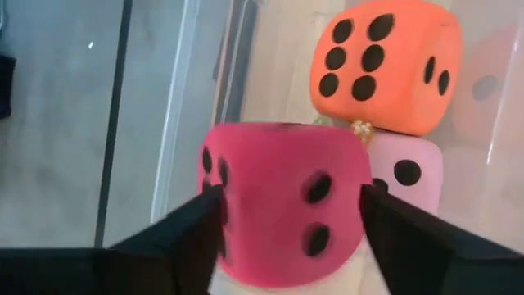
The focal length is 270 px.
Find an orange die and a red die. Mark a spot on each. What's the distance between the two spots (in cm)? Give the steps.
Orange die: at (386, 65), depth ≈ 16.7 cm
Red die: at (279, 201), depth ≈ 10.3 cm
Difference across the image ≈ 10.2 cm
Depth difference = 16.7 - 10.3 = 6.4 cm
Total distance = sqrt(difference across the image^2 + depth difference^2) = sqrt(10.2^2 + 6.4^2) = 12.0 cm
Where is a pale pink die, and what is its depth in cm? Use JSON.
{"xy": [406, 177], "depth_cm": 17.3}
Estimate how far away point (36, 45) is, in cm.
183.7
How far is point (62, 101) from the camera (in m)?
1.729
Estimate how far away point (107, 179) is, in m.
1.565
